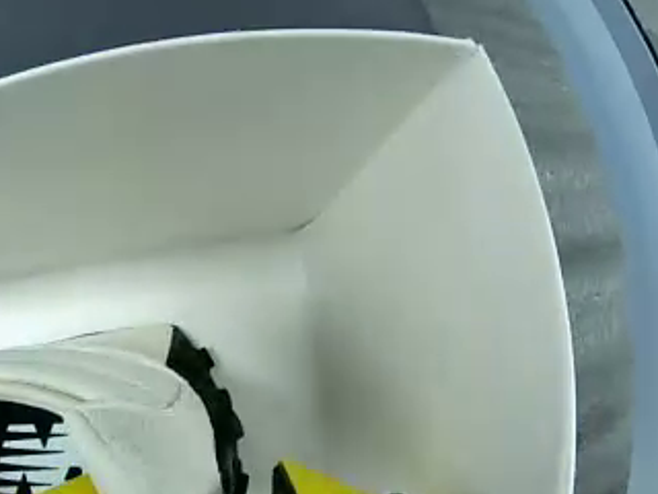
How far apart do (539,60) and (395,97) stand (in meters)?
0.278

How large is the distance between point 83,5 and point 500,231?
0.823 feet

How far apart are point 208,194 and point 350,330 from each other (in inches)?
2.83

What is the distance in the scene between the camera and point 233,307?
7.24 inches

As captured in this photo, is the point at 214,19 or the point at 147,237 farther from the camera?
the point at 214,19

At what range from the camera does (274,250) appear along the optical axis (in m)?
0.193

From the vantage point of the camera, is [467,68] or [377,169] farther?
[377,169]

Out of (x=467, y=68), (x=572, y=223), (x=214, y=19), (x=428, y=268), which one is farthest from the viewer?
(x=572, y=223)

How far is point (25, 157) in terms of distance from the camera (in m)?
0.066

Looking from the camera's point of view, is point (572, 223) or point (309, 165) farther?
point (572, 223)

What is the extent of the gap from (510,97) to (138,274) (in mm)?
250

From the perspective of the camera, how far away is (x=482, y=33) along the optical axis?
0.878ft

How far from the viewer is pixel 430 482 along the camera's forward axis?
0.330 ft

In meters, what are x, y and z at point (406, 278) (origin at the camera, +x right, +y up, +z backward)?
(0.020, -0.008, -0.109)

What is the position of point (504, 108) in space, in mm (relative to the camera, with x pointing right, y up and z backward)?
(29, 22, -63)

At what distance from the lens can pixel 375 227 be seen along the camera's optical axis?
0.399ft

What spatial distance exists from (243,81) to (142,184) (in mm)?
46

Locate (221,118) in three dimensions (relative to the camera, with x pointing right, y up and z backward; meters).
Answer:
(-0.019, 0.024, -0.076)

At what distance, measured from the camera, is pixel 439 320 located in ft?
0.311

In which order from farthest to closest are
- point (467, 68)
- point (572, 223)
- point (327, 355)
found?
1. point (572, 223)
2. point (327, 355)
3. point (467, 68)

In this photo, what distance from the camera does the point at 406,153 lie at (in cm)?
9.5

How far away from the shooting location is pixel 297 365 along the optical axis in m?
0.186

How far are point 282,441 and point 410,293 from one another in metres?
0.109
